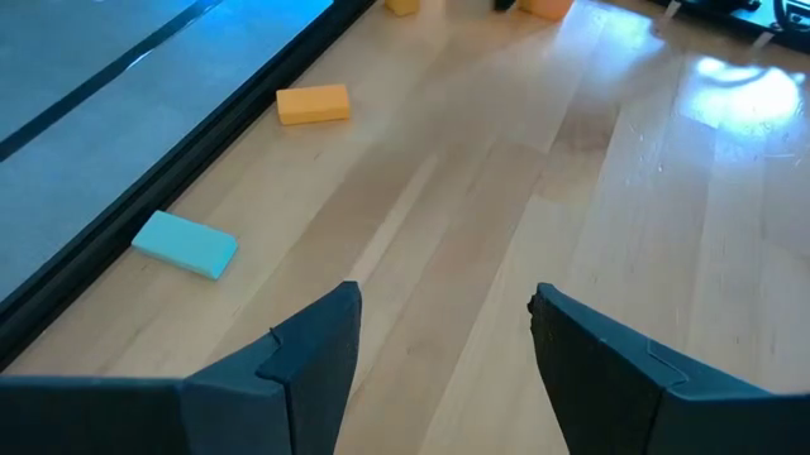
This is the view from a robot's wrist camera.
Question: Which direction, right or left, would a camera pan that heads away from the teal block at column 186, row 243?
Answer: right

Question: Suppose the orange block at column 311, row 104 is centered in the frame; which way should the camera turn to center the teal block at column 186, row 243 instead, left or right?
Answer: left

